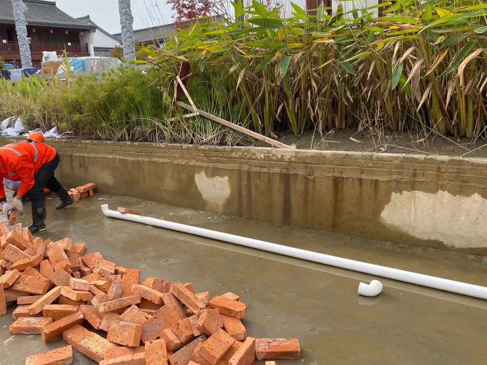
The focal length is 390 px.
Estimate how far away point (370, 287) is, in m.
2.590
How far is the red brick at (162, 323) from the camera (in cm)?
230.1
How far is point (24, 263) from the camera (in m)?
2.988
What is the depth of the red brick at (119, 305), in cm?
245.1
